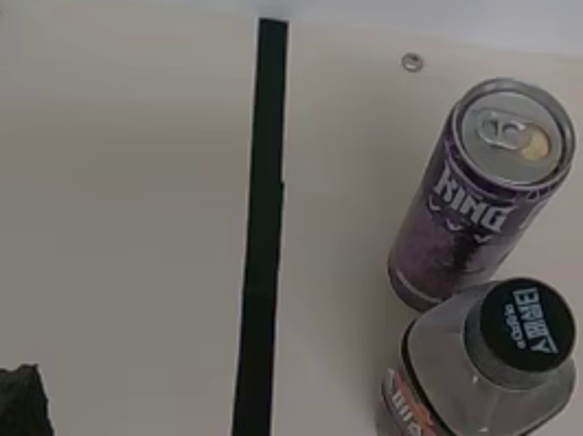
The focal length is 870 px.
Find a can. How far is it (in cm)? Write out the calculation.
Position in the image: (483, 193)
Endpoints: (428, 161), (522, 233)
Size in the image = √((522 - 428)² + (233 - 161)²) = 118 px
Actual size ≈ 5.4 cm
Depth = focal length × actual size / size in the image = 870 × 5.4 / 118 = 39.8 cm
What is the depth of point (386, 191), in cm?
51.7
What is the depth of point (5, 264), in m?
0.46
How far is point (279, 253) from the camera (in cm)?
49.1
